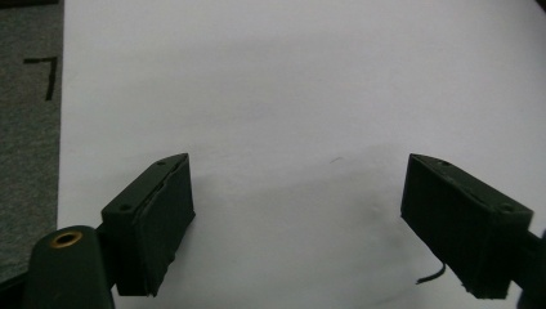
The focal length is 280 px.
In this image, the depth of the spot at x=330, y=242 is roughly one hundred five millimetres.
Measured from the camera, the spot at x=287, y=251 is one hundred three millimetres away.
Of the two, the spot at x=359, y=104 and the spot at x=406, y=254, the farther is the spot at x=359, y=104.
